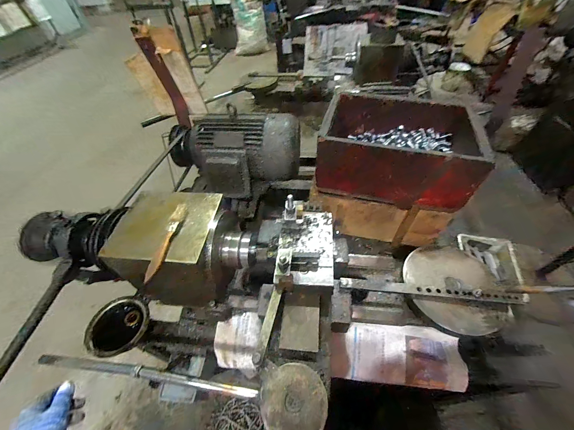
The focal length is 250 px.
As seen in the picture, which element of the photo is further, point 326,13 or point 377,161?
point 326,13

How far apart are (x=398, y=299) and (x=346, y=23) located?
2.647 meters

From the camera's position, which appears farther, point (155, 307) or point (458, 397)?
point (458, 397)

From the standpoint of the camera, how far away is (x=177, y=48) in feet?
2.363

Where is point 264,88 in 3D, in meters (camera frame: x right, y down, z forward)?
(-0.120, -0.675, 1.328)

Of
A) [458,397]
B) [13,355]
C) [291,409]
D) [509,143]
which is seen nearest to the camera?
[291,409]

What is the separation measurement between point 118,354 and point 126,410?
0.914m

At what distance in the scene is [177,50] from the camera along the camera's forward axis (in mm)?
724

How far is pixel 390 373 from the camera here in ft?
1.711

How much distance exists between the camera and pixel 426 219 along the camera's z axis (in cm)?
63.4

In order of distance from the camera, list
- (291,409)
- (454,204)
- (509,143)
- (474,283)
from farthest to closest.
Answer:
(509,143) → (454,204) → (474,283) → (291,409)

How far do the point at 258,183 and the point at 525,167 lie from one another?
2.381m

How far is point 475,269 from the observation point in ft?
1.712

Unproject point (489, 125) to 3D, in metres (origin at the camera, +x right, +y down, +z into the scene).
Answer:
(1.752, -0.771, 2.153)

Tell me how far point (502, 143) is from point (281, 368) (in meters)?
2.651

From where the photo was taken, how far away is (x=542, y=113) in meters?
1.821

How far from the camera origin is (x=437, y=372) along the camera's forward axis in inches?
20.64

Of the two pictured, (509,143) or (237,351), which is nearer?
(237,351)

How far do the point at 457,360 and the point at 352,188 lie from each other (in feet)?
1.440

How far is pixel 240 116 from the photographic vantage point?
29.17 inches

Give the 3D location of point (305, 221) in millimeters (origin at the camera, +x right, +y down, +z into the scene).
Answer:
(43, 14, 558)

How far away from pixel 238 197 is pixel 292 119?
0.900ft

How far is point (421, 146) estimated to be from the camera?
2.104 ft
